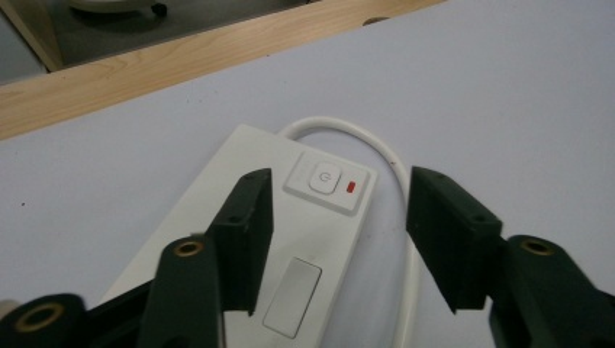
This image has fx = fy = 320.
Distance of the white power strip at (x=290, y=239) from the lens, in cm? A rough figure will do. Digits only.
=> 14
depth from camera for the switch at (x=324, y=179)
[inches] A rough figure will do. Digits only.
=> 6
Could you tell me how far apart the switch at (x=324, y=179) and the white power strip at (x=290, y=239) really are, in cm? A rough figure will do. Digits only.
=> 4
